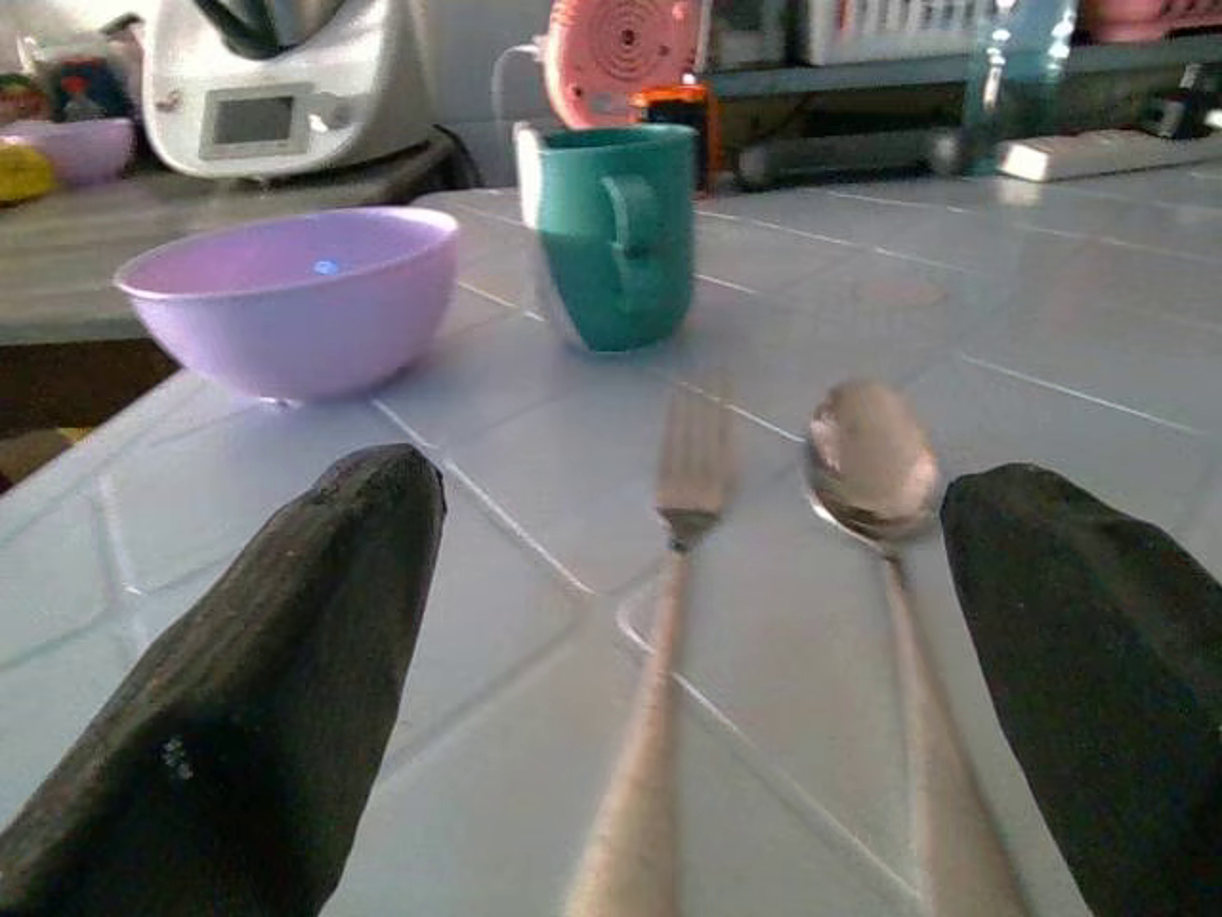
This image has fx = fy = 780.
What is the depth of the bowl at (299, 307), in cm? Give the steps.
Real span ~ 12.5 cm
Endpoints: (149, 330), (453, 285)
Apparent span = sqrt((453 - 149)**2 + (330 - 285)**2) = 307 px
Depth = focal length * real span / apparent span = 780 * 12.5 / 307 = 31.8 cm
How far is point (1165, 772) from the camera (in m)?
0.062
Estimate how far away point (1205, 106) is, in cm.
64.1
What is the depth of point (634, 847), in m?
0.150
